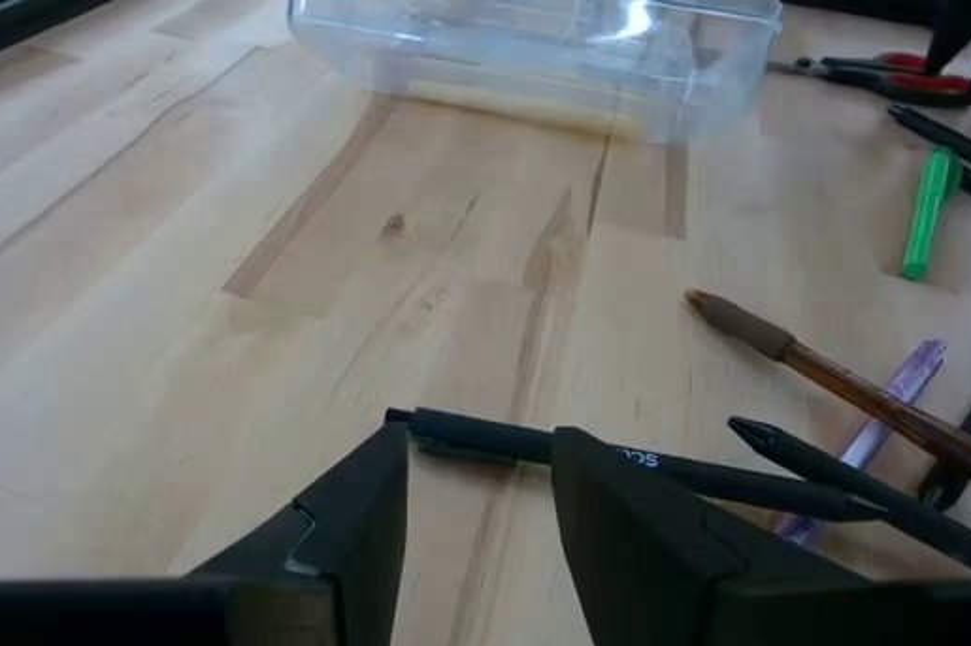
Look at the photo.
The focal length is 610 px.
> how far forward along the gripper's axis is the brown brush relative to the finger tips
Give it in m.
Still 0.073 m.
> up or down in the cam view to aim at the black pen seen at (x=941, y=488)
Go down.
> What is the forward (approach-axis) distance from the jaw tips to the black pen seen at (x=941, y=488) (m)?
I'd say 0.071 m.
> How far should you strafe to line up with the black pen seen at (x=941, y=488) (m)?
About 0.156 m to the right.
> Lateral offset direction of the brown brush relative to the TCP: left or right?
Looks like right.
